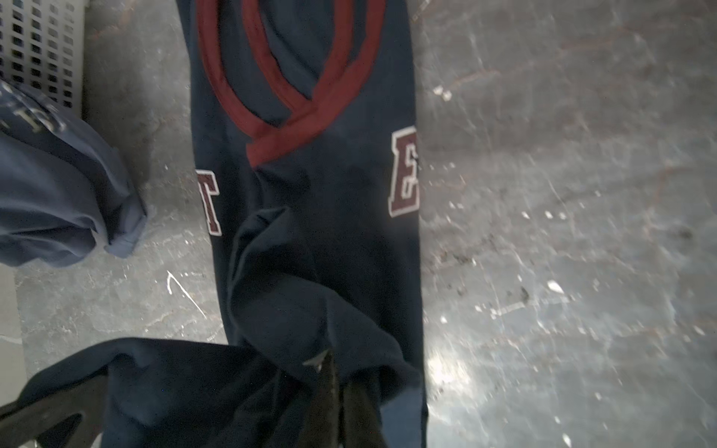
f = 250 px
How far away does the point at (137, 216) sit from the point where this was shot? Reply in plain English.

I'd estimate 11.1 inches.

For this image, determine the depth of the point at (319, 58). Reply in plain English.

The camera is 7.6 inches from the point at (319, 58).

Would you say the point at (342, 91) or the point at (115, 321) is farther from the camera? Reply in plain English.

the point at (115, 321)

What is the Euclidean distance between the point at (115, 321) and the point at (265, 152)? Reply in plain English.

About 12.0 inches, straight-line.

i need the depth for the point at (265, 152)
Reply in plain English.

Approximately 8.4 inches.

How far does the camera sit from the point at (303, 62)? Reply in plain English.

7.8 inches, roughly.

